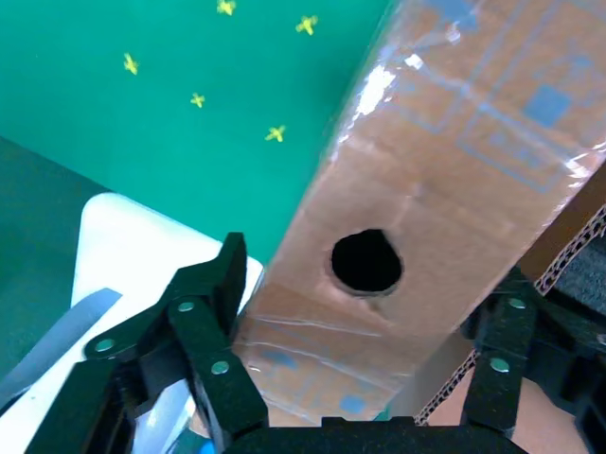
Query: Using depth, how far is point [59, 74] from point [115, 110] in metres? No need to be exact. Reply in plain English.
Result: 0.06 m or so.
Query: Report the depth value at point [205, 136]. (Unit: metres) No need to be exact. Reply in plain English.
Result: Depth: 0.39 m.
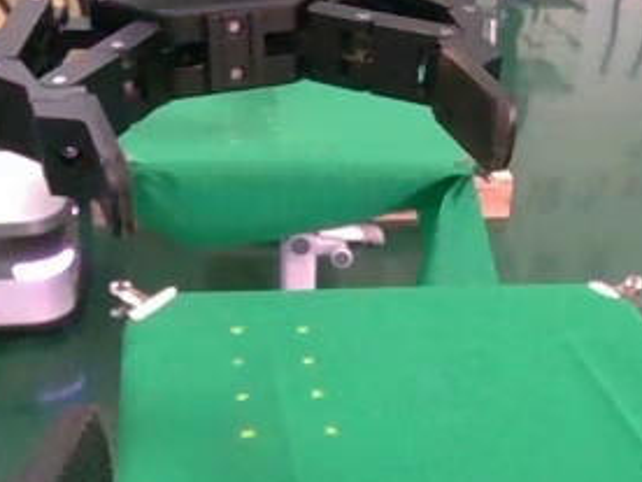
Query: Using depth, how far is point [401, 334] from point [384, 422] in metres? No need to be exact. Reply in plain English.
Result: 0.17 m or so.
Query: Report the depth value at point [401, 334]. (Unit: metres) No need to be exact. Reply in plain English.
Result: Depth: 1.09 m.
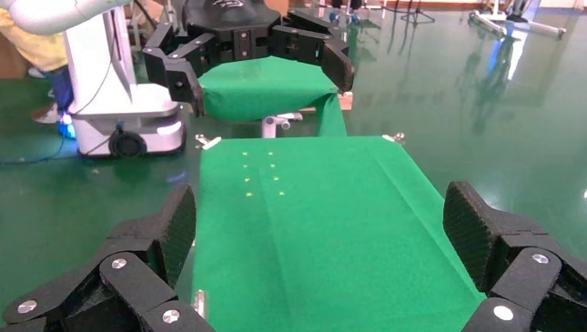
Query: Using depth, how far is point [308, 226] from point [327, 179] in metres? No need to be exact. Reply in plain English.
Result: 0.19 m or so.
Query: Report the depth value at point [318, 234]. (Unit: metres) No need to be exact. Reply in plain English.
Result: Depth: 0.81 m.
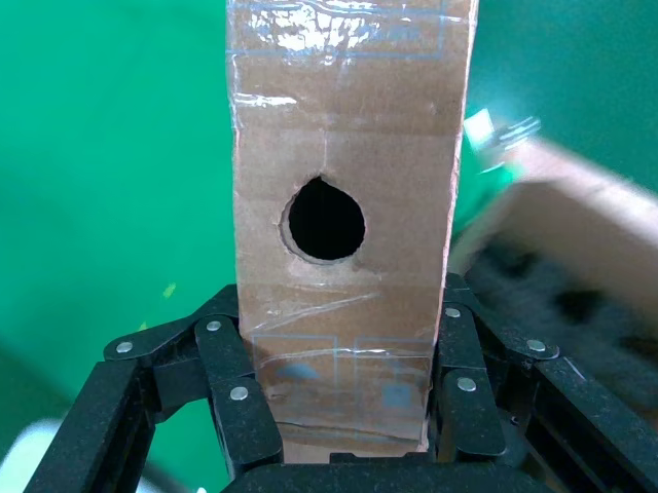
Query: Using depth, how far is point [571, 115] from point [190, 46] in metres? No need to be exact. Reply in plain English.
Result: 0.46 m or so.
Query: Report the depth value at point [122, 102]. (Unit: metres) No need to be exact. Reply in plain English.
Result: Depth: 0.57 m.
